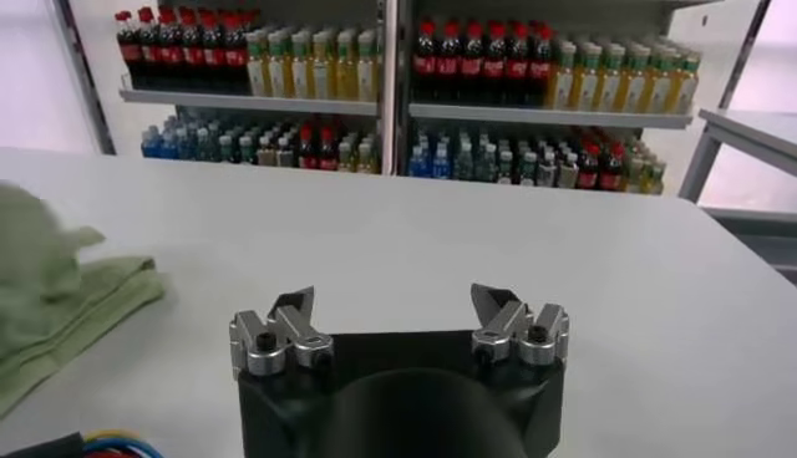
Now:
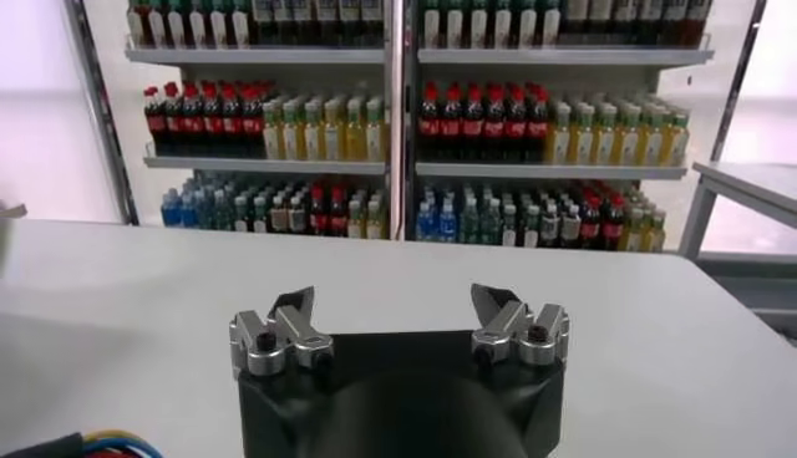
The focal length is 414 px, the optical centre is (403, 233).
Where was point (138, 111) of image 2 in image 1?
[110, 38]
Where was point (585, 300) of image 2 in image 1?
[584, 239]
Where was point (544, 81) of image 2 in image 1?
[549, 18]
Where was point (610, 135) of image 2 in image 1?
[616, 78]
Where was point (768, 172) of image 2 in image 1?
[779, 120]
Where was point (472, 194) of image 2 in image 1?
[467, 139]
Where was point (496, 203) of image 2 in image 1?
[492, 149]
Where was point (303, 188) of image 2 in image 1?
[291, 129]
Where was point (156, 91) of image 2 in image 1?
[129, 16]
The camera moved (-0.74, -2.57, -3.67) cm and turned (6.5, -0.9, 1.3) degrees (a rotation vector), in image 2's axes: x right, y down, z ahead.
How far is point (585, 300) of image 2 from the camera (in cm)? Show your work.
Same point in image 1: (584, 239)
Lens distortion: small
With the camera's turn undone = (584, 239) rotated by (-6.5, 0.9, -1.3) degrees = (594, 282)
Parallax in y = 282 - 300 = -18 px
Pixels from centre = 282 - 233 = 49 px
Depth = (focal length * move down - pixels from centre * move ahead) / parallax = (414 * (-2.57) - 49 * (-3.67)) / (-18) = (-1063.98 - (-179.83)) / (-18) = -884.15 / (-18) = 49.1 cm
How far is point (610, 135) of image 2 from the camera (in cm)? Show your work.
Same point in image 1: (616, 78)
Lens distortion: small
With the camera's turn undone = (616, 78) rotated by (-6.5, 0.9, -1.3) degrees = (614, 124)
Parallax in y = 124 - 135 = -11 px
Pixels from centre = 124 - 233 = -109 px
Depth = (focal length * move down - pixels from centre * move ahead) / parallax = (414 * (-2.57) - (-109) * (-3.67)) / (-11) = (-1063.98 - 400.03) / (-11) = -1464.01 / (-11) = 133.1 cm
